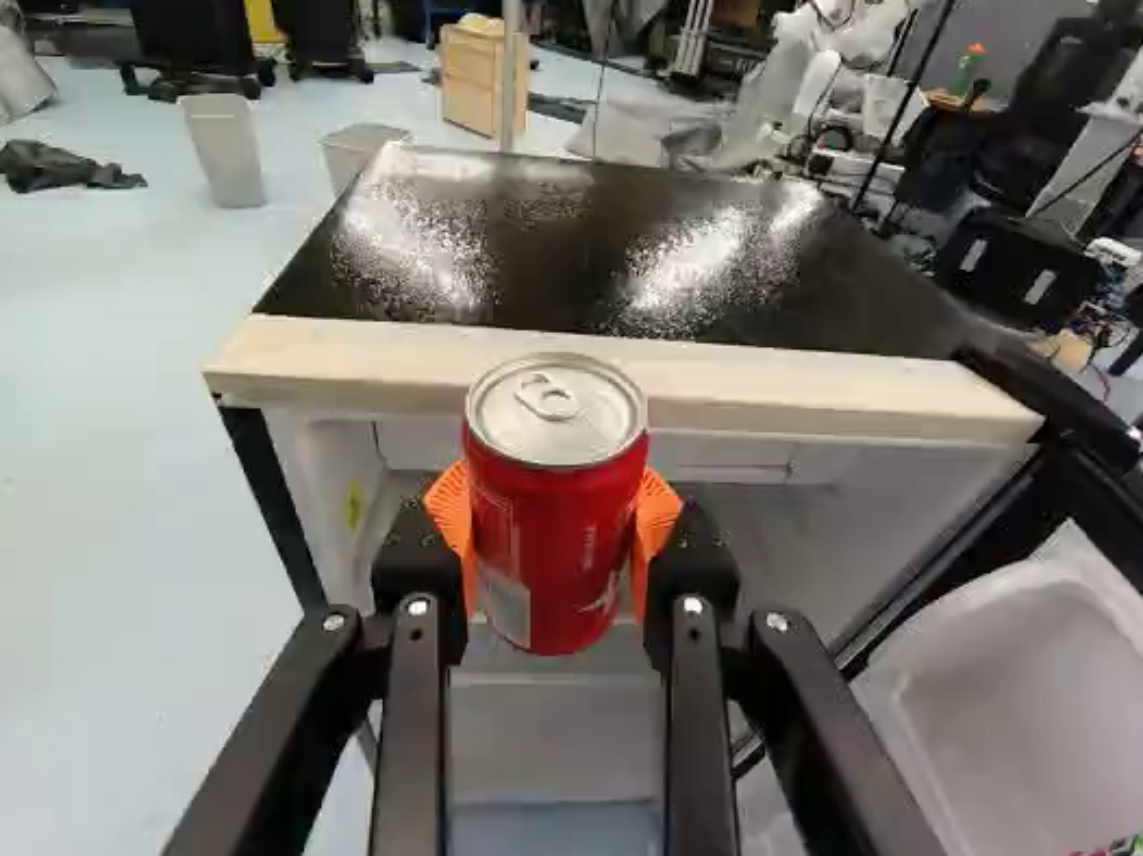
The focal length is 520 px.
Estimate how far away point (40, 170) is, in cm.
210.6
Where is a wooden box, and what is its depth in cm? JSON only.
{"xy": [474, 46], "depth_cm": 303.1}
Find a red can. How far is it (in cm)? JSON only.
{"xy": [546, 585], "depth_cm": 17.5}
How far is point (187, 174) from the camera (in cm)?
244.1
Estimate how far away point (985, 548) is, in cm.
32.3
